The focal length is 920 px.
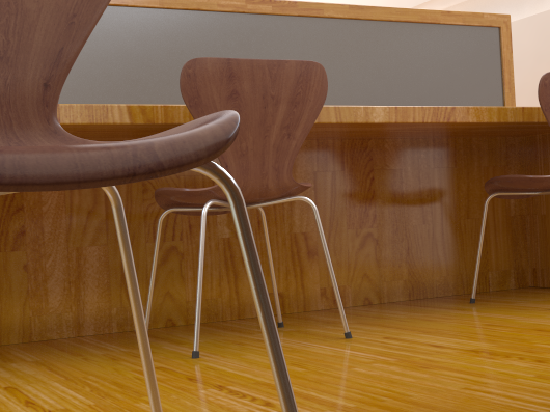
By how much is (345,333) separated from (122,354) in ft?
1.78

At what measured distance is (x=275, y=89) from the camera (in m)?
2.20

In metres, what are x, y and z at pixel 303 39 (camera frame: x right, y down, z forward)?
(0.09, -0.55, 3.06)

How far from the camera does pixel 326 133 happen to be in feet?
9.21

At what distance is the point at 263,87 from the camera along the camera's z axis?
85.9 inches

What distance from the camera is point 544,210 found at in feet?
10.9

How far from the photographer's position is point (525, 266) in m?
3.40

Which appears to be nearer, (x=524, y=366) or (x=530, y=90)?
(x=524, y=366)

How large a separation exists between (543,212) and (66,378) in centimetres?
203

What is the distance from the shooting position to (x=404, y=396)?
1505mm

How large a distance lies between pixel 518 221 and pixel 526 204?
2.8 inches

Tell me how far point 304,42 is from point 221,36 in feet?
0.99

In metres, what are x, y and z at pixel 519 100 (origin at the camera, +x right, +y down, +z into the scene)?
(1.19, -0.52, 4.52)

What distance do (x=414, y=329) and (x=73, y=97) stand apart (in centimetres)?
119

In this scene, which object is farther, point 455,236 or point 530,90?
point 530,90

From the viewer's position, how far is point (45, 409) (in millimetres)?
1573

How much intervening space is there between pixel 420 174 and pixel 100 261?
1177 mm

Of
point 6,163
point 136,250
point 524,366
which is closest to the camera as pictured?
point 6,163

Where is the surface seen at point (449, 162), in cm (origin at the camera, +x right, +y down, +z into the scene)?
(62, -15, 326)

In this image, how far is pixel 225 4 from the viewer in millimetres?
2931

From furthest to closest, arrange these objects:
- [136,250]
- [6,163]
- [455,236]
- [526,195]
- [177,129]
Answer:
1. [455,236]
2. [526,195]
3. [136,250]
4. [177,129]
5. [6,163]

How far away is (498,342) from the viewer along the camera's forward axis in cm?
205

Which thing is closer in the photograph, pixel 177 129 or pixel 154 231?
pixel 177 129
